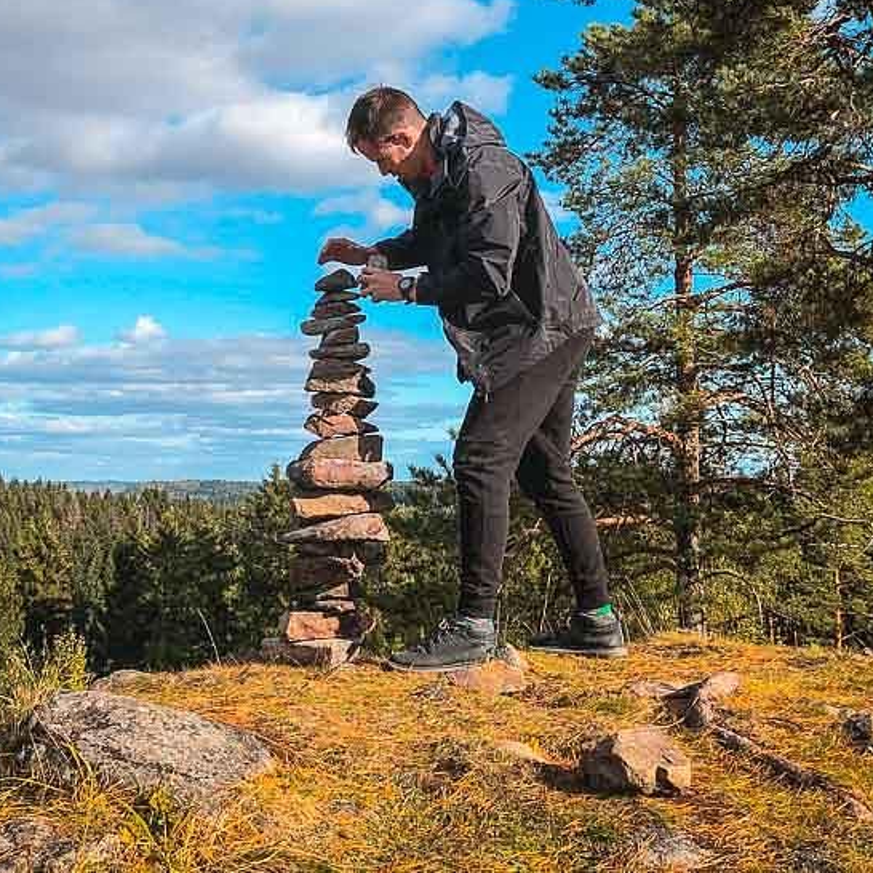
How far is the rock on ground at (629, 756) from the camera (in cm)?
305.1
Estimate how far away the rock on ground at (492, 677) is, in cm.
437.5
